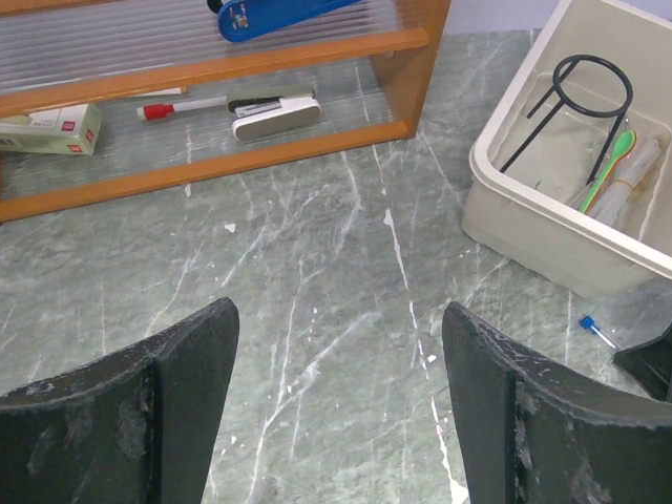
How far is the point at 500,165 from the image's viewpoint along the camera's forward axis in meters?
0.538

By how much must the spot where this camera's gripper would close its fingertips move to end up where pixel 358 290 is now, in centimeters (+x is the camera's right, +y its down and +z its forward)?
(2.4, 2.3, 33.6)

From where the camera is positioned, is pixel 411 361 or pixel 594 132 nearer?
pixel 411 361

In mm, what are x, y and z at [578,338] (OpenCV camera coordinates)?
(256, 92, 465)

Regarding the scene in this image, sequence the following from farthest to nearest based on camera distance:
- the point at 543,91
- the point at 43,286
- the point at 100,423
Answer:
the point at 543,91 → the point at 43,286 → the point at 100,423

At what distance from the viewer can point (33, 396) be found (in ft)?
0.238

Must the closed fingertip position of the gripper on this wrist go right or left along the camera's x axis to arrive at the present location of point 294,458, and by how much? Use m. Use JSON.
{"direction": "left", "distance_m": 0.039}

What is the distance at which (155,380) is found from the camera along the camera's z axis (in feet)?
0.293

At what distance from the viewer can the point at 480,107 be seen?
592 mm

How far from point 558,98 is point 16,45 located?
0.577 metres

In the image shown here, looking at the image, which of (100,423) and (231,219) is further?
(231,219)

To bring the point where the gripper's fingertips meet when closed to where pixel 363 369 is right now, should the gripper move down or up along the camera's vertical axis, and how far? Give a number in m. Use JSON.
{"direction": "down", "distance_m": 0.098}

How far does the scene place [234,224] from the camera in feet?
1.692

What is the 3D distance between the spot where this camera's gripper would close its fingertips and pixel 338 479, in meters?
0.321

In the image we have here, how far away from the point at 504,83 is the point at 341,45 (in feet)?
0.981

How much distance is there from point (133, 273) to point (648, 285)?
566mm

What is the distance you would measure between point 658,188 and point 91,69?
23.08 inches

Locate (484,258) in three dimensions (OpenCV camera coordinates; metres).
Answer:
(0.167, 0.008, 0.501)

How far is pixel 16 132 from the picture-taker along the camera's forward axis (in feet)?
1.633

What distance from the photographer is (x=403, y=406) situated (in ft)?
1.430

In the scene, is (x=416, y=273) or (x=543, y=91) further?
(x=543, y=91)

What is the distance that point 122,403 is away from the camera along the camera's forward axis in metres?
0.077

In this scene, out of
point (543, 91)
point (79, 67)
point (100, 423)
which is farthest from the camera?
point (543, 91)

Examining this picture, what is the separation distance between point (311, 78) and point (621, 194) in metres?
0.405

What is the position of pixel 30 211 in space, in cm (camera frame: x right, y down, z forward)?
(-32.7, -4.3, 49.9)

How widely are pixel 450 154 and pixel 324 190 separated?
166 millimetres

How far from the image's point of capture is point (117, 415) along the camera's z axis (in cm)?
7.6
